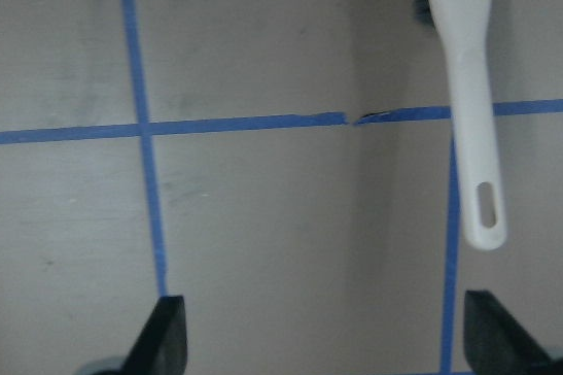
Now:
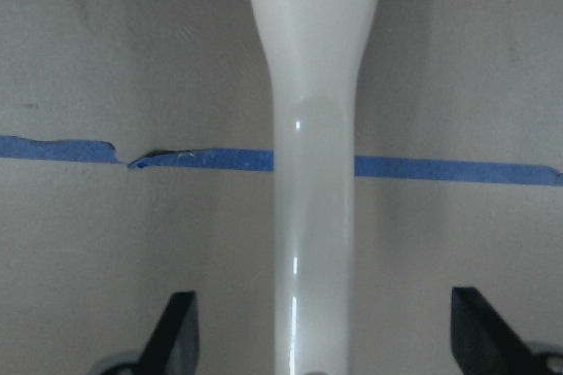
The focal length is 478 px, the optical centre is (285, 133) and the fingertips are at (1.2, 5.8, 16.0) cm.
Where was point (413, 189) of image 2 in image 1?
[517, 121]
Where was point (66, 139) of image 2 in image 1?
[320, 113]
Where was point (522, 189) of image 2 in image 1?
out of view
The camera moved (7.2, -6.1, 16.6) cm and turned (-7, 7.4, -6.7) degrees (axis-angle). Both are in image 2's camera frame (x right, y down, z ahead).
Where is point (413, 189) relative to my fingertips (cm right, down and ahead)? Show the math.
Match in image 1: (517, 121)
Lens distortion: small
Without the rotation = (517, 121) rotated by (7, -7.4, 6.7) degrees = (449, 87)
Parallax in y = 87 - 189 = -102 px
Pixels from centre = 87 - 133 = -46 px
Depth = (focal length * move down - pixels from centre * move ahead) / parallax = (478 * (-6.1) - (-46) * 16.6) / (-102) = (-2915.8 - (-763.6)) / (-102) = -2152.2 / (-102) = 21.1 cm
Right of the camera = (x - centre x) * depth / focal length = (413 - 285) * 21.1 / 478 = 5.7 cm
Down from the camera = (y - centre y) * depth / focal length = (189 - 133) * 21.1 / 478 = 2.5 cm
From the fingertips = (right, down, depth) - fingertips = (5.7, 2.5, 21.1) - (1.2, 5.8, 16.0) = (4.5, -3.3, 5.1) cm
Is that point where the fingertips would close? no
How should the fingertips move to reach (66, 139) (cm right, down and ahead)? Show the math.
Match in image 1: (320, 113)
Lens distortion: small
Without the rotation = (320, 113) rotated by (7, -7.4, 6.7) degrees = (264, 55)
Parallax in x = 264 - 66 = 198 px
Pixels from centre = 264 - 285 = -21 px
Depth = (focal length * move right - pixels from centre * move ahead) / parallax = (478 * 7.2 - (-21) * 16.6) / 198 = (3441.6 - (-348.6)) / 198 = 3790.2 / 198 = 19.1 cm
Right of the camera = (x - centre x) * depth / focal length = (66 - 285) * 19.1 / 478 = -8.8 cm
Down from the camera = (y - centre y) * depth / focal length = (139 - 133) * 19.1 / 478 = 0.2 cm
From the fingertips = (right, down, depth) - fingertips = (-8.8, 0.2, 19.1) - (1.2, 5.8, 16.0) = (-10.0, -5.6, 3.1) cm
Is that point where the fingertips would close? no
